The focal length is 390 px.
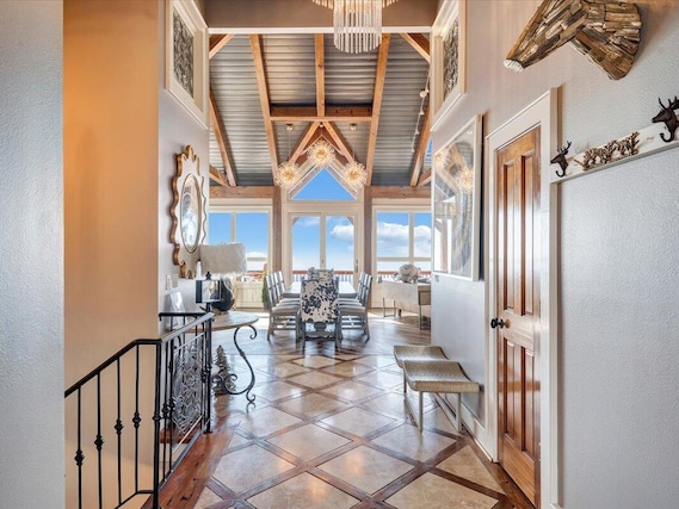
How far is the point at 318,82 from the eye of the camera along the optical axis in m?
6.11

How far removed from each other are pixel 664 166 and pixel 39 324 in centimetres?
174

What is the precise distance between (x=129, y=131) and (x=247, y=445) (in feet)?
7.78

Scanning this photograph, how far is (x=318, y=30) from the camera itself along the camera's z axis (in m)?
4.19

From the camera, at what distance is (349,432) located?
2.96 m

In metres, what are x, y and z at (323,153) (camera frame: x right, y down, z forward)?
(-0.26, -1.67, 6.50)

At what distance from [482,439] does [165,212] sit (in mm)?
2772

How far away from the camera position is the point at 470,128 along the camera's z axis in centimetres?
287

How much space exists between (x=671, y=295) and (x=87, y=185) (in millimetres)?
3265

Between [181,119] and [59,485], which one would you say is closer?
[59,485]

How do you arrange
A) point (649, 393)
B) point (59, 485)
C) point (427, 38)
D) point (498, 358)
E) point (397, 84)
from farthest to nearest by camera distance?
point (397, 84)
point (427, 38)
point (498, 358)
point (649, 393)
point (59, 485)

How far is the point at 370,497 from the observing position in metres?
2.18

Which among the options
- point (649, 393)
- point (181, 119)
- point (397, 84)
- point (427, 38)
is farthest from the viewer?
point (397, 84)

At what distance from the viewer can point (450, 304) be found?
135 inches

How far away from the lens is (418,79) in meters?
6.39

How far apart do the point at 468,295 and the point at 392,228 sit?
614 cm

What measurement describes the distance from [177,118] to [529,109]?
258cm

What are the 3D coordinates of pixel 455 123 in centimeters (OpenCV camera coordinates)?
(98, -111, 335)

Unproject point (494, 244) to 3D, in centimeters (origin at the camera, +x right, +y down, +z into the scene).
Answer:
(100, -6, 256)

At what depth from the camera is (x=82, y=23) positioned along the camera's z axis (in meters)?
2.81

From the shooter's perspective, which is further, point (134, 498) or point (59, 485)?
point (134, 498)

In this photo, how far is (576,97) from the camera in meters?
1.66

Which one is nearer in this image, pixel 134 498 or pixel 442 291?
pixel 134 498
